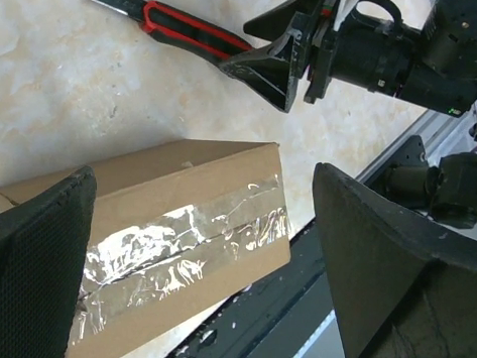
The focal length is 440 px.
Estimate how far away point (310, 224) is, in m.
0.532
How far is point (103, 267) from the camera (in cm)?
24.0
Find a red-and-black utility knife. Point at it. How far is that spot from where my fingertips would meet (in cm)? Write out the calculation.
Where the fingertips would meet: at (206, 174), depth ≈ 14.9 cm
Red-and-black utility knife: at (173, 27), depth ≈ 39.3 cm
Forward = object depth - fingertip depth = 39.3 - 14.9 = 24.4 cm
Right of the fingertips ≈ -3.0 cm
Down from the fingertips ≈ -10.1 cm
Distance = sqrt(forward^2 + right^2 + down^2) = sqrt(24.4^2 + (-3.0)^2 + (-10.1)^2) = 26.6 cm
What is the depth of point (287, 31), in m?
0.330
